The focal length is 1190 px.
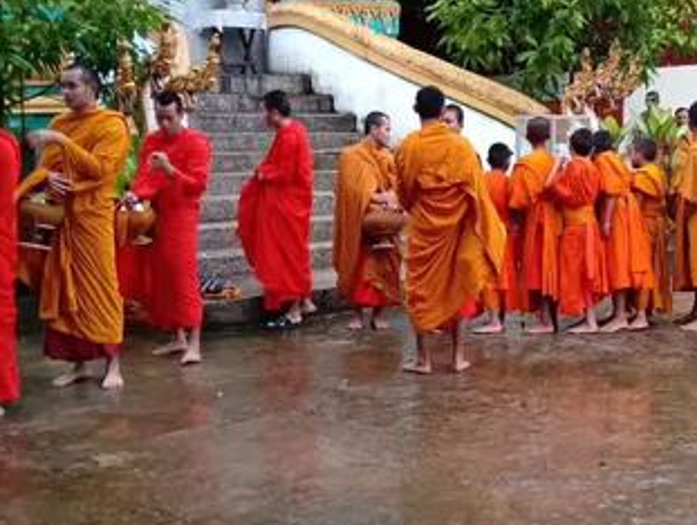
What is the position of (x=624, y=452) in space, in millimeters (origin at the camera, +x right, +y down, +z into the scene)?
(1210, 835, 5127)

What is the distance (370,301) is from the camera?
26.8 ft

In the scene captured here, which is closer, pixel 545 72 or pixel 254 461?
pixel 254 461

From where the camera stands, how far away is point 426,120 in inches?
265

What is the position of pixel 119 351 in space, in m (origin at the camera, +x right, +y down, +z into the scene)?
(-1.43, 0.56, 7.74)

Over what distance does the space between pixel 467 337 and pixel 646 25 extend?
15.2ft

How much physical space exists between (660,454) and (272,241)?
3793 millimetres

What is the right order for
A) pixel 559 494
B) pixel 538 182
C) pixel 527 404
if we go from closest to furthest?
pixel 559 494, pixel 527 404, pixel 538 182

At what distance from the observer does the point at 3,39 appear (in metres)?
7.26

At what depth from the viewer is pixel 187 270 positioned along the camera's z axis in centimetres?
736

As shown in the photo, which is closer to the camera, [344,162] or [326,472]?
[326,472]

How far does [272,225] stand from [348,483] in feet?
11.9

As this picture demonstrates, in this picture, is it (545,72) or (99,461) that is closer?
(99,461)

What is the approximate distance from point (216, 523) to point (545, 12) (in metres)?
7.82

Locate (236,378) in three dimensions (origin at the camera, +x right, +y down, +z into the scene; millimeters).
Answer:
(-631, 660, 6912)

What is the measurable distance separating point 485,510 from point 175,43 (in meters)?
6.36

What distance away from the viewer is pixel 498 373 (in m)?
6.89

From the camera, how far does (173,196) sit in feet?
24.1

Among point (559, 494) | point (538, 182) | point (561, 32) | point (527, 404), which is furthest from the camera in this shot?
point (561, 32)

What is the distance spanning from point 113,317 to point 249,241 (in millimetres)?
1871

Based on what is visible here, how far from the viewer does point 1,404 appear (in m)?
6.32

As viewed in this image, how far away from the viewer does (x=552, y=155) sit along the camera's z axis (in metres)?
8.31

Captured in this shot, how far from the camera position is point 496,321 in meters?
8.56
